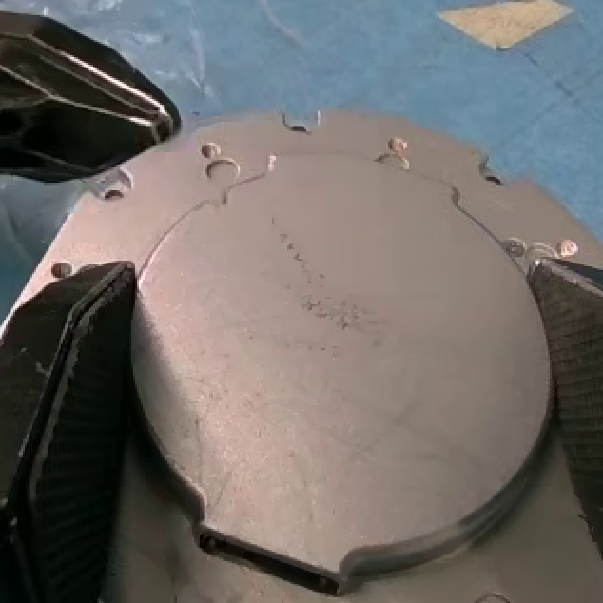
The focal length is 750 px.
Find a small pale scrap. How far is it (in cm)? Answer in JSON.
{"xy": [499, 23], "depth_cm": 20.9}
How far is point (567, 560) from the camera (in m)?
0.082
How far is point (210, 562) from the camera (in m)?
0.081
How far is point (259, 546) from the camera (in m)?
0.078
